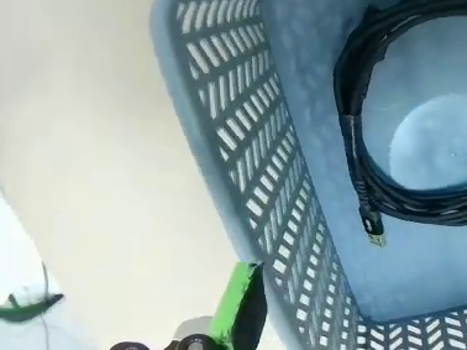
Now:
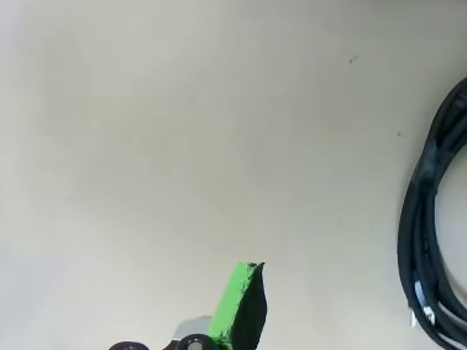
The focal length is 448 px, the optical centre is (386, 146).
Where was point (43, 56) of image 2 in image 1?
out of view
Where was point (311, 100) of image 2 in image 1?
out of view
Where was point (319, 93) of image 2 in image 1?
out of view
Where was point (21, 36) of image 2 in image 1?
out of view
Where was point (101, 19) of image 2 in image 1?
out of view
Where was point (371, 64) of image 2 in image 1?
out of view
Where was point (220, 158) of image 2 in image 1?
out of view
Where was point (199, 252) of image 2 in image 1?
out of view
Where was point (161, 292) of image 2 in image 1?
out of view
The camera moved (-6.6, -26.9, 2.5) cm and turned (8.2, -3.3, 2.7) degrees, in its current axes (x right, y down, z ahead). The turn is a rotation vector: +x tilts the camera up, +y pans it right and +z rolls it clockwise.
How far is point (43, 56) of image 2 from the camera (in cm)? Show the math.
Match in image 1: out of view, so can't triangulate
Estimated depth ≈ 18.4 cm
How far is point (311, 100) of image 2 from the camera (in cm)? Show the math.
Match in image 1: out of view, so can't triangulate
Estimated depth ≈ 19.1 cm
